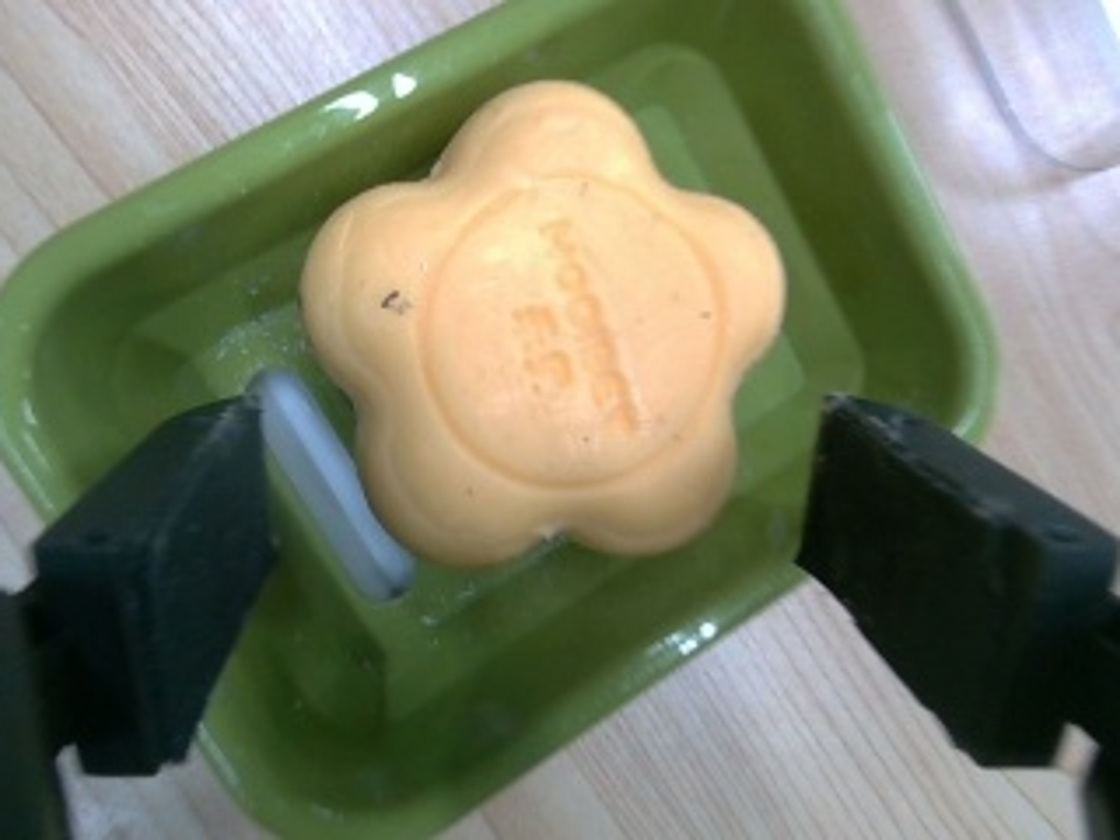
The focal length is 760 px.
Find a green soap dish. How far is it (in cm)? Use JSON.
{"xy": [390, 705], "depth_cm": 12.1}
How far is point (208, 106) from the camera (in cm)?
12.5
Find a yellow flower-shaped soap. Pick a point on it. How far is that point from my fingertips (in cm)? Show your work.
Where the fingertips would meet: at (555, 463), depth ≈ 11.2 cm
Yellow flower-shaped soap: at (544, 295), depth ≈ 7.2 cm
Forward = object depth - fingertip depth = 7.2 - 11.2 = -4.0 cm
Right of the fingertips ≈ -0.4 cm
Down from the fingertips ≈ -1.8 cm
Total distance = sqrt(forward^2 + right^2 + down^2) = sqrt((-4.0)^2 + (-0.4)^2 + (-1.8)^2) = 4.4 cm
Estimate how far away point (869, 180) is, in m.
0.104
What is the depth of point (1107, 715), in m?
0.060
